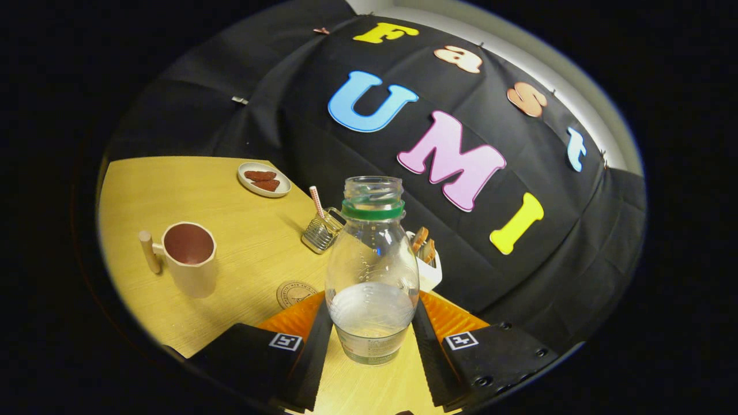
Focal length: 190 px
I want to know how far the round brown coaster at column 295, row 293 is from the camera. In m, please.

0.299

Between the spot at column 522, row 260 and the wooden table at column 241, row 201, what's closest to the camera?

wooden table at column 241, row 201

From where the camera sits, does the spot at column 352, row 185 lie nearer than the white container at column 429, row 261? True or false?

True

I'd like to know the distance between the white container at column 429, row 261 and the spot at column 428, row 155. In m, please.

0.431

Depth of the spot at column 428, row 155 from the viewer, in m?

0.625

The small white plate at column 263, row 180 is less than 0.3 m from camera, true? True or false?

False

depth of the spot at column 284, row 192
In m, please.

0.607

